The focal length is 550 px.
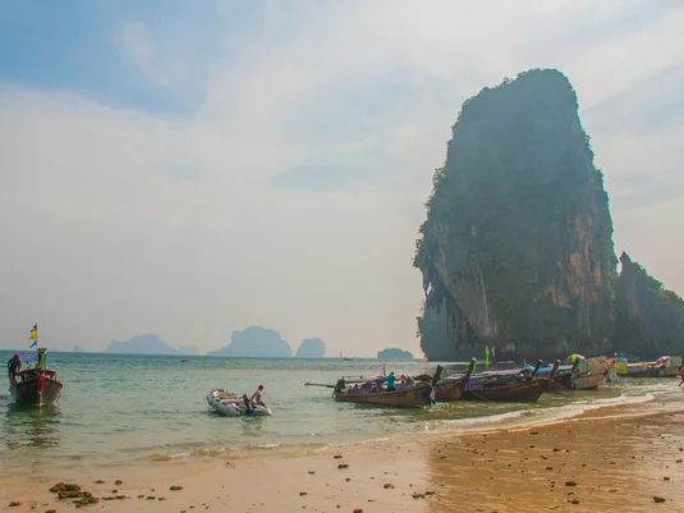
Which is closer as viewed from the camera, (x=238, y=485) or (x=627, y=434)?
(x=238, y=485)

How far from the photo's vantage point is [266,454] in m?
12.3

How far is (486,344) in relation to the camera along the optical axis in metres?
74.5

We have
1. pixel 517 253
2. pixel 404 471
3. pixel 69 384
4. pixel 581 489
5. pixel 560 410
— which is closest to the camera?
pixel 581 489

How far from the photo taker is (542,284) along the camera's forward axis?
2860 inches

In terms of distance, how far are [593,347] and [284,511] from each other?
7483 cm

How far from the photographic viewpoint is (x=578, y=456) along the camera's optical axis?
11088mm

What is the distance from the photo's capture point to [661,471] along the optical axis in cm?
941

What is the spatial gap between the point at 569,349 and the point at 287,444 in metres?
66.8

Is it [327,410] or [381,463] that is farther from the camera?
[327,410]

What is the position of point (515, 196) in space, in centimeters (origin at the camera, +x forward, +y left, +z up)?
(7772, -2470, 853)

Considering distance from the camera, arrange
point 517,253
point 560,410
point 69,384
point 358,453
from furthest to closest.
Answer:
point 517,253, point 69,384, point 560,410, point 358,453

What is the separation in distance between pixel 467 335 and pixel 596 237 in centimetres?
2357

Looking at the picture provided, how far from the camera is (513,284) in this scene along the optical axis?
7203cm

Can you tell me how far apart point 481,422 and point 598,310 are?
64.8 meters

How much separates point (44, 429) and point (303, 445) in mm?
8150

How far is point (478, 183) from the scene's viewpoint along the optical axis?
261 ft

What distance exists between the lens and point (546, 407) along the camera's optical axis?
2327 centimetres

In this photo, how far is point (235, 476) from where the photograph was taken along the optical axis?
985cm

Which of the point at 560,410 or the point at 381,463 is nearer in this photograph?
the point at 381,463

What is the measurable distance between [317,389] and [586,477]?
2808cm

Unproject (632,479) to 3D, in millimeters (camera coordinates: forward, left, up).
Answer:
(8916, -4731, -3626)

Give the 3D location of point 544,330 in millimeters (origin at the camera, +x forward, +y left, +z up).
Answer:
(72092, -26620, -9772)
